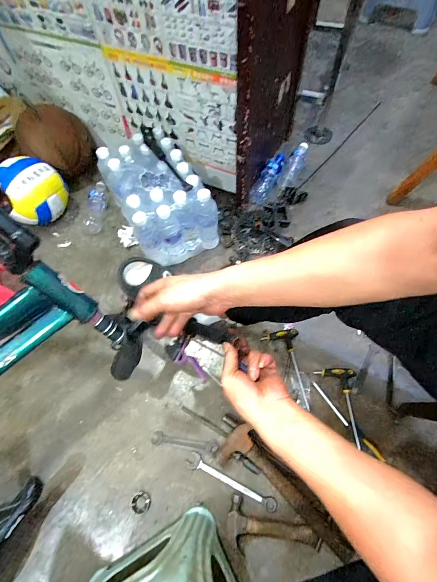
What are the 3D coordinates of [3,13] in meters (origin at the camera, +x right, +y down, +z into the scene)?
(-0.595, -0.770, 0.793)

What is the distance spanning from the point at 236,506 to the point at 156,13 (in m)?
1.089

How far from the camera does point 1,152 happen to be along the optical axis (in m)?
1.022

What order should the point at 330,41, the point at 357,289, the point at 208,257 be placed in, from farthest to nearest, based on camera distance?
the point at 330,41 > the point at 208,257 > the point at 357,289

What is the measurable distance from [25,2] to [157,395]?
3.565ft

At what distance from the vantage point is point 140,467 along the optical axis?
674 mm

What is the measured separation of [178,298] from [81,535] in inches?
24.83

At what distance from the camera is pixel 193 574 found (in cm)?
44.9

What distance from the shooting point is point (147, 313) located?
15.54 inches

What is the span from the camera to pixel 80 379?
777mm

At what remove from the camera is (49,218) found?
0.936 meters

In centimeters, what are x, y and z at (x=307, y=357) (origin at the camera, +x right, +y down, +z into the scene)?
(23.8, 17.8, 76.7)

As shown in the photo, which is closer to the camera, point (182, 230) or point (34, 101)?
point (182, 230)

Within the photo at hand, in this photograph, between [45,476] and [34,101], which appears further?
[34,101]

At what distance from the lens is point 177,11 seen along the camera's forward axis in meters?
0.608

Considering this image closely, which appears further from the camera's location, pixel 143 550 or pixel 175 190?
pixel 175 190

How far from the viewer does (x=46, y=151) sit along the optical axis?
38.20 inches

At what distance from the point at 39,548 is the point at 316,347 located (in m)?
0.782

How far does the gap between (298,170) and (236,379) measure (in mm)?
901

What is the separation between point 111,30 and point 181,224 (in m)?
0.504

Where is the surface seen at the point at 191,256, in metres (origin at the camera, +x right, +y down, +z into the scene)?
(-0.086, -0.110, 0.915)

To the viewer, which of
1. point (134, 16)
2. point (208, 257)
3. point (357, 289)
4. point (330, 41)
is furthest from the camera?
point (330, 41)

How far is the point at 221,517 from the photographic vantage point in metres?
0.615
